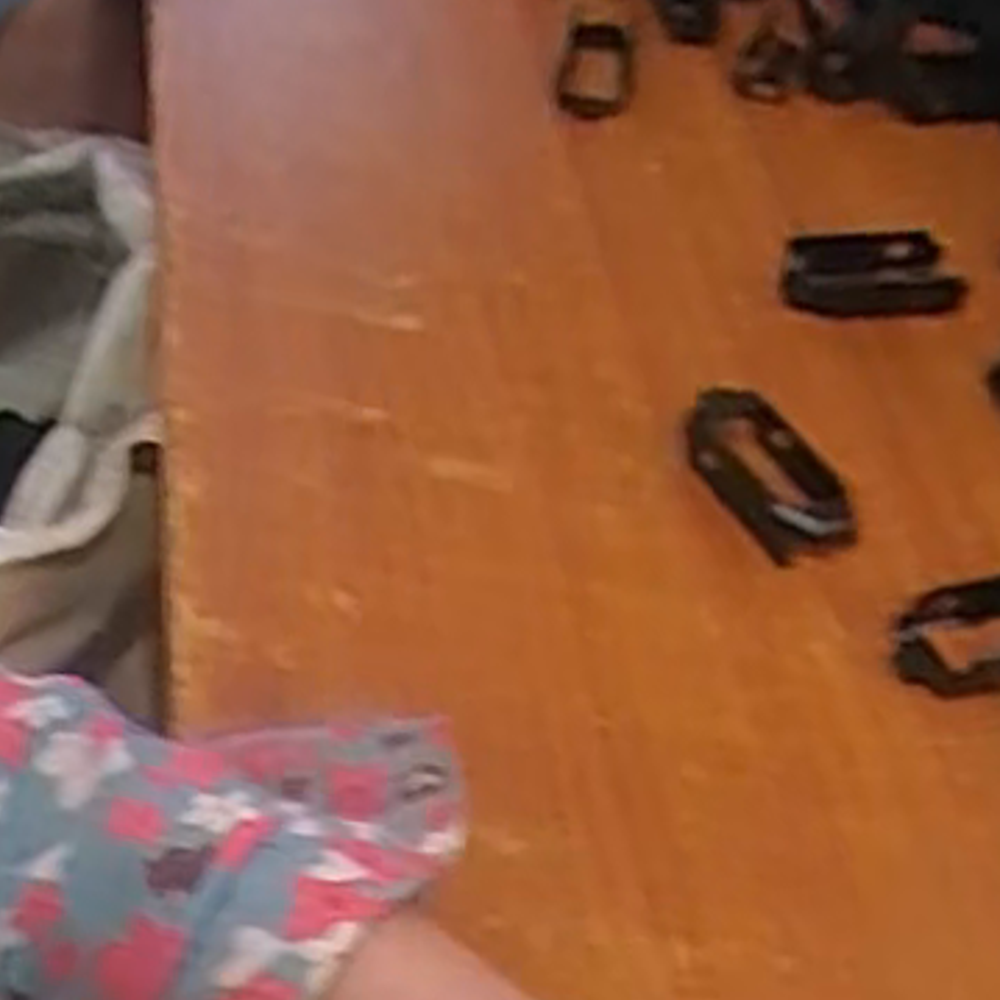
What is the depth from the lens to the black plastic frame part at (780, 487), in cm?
41.1
